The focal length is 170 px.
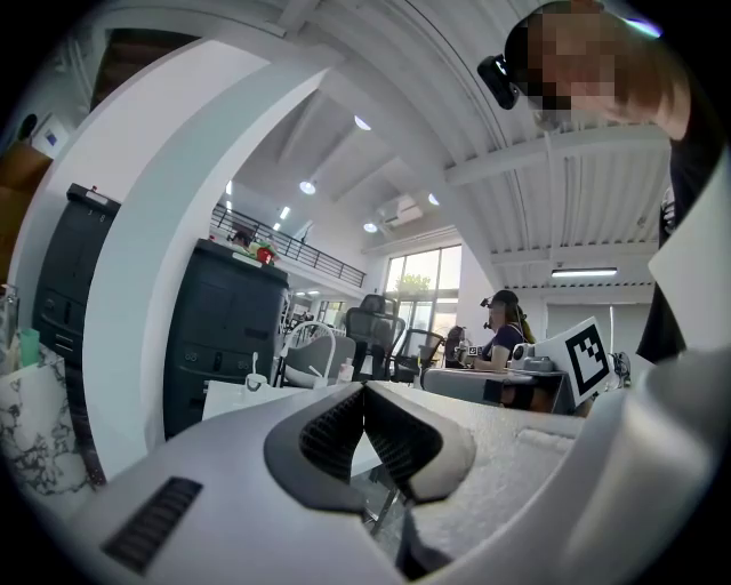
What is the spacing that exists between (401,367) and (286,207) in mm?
6412

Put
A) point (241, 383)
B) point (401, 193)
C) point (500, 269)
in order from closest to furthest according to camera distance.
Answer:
point (241, 383) → point (500, 269) → point (401, 193)

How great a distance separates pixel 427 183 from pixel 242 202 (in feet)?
20.268

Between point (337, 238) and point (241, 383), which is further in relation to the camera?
point (337, 238)

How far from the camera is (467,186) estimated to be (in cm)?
168.9

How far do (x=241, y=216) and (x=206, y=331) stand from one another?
6089mm

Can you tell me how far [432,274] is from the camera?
589.6cm

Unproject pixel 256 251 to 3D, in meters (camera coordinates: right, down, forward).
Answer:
(-0.517, -0.200, 0.731)

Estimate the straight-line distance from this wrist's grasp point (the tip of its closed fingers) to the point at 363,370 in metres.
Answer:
1.417

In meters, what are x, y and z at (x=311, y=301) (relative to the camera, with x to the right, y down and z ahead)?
(-2.238, 0.303, 6.974)

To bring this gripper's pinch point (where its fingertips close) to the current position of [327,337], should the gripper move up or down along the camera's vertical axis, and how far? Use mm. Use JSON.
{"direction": "down", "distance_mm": 203}

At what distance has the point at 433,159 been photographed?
136.5cm

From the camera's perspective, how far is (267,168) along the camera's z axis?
4.701 m

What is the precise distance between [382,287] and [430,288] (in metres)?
2.024

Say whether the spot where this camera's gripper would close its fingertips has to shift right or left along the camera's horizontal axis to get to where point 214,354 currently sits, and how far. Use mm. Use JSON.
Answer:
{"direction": "left", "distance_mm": 658}

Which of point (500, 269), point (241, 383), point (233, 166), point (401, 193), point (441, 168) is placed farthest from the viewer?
point (401, 193)

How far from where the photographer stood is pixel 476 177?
132.6 centimetres

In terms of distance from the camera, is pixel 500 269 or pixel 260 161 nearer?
pixel 500 269

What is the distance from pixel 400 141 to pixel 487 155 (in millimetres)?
863

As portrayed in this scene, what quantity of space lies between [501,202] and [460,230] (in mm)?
652

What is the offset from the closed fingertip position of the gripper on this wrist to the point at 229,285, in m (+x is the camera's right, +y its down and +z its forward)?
(-0.604, -0.092, 0.531)

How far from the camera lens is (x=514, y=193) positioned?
1.479 meters

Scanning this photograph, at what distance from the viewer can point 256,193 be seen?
4.899 metres

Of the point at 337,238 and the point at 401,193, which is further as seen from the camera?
the point at 337,238

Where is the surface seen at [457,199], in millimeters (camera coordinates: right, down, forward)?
(1044, -1070, 1671)

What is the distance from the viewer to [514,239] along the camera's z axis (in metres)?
2.182

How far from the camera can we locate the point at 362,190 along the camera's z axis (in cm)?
552.7
